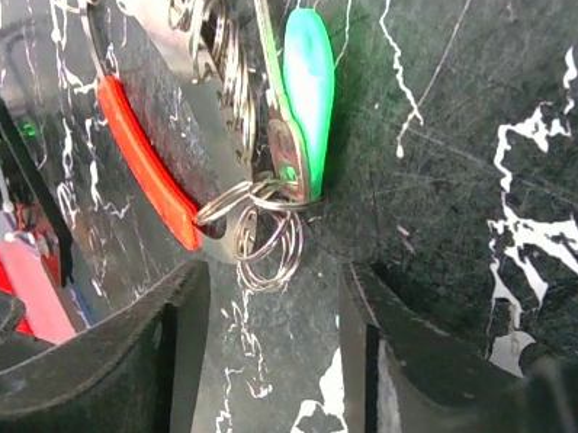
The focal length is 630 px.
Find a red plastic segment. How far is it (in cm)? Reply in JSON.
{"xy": [172, 202], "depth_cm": 22.0}
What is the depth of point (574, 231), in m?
0.100
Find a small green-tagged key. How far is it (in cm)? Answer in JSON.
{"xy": [308, 45], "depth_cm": 13.3}
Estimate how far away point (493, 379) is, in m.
0.078
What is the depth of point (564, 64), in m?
0.093
